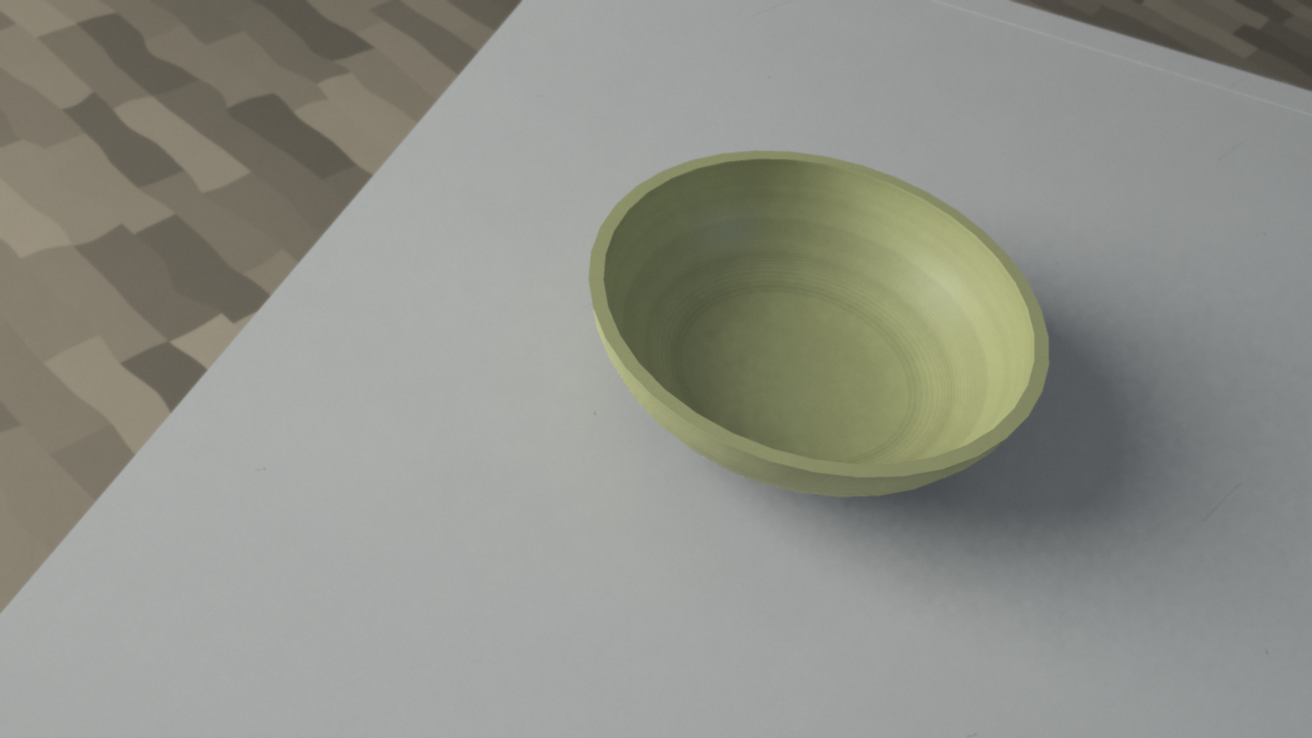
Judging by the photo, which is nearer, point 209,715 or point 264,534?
point 209,715

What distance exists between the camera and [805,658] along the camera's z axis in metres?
0.236

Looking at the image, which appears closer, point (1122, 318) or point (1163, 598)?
point (1163, 598)

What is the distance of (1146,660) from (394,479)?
0.485 ft

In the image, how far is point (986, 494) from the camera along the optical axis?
0.270 metres

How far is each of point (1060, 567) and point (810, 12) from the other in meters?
0.203

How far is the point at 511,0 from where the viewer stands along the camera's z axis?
1.319 meters

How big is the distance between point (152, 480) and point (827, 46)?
23.2cm

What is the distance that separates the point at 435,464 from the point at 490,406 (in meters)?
0.019

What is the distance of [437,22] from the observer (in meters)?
1.272

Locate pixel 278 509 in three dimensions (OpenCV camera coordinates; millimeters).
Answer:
(-70, 26, 242)

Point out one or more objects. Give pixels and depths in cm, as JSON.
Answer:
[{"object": "bowl", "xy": [815, 322], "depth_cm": 29.3}]

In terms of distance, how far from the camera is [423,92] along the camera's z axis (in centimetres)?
119.0

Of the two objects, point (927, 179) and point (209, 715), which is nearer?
point (209, 715)

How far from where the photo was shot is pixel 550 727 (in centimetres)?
22.0

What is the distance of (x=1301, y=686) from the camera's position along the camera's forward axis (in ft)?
0.814

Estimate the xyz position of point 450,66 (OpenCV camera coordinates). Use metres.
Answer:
(-0.194, -0.286, 1.225)

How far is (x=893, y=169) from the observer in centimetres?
34.5
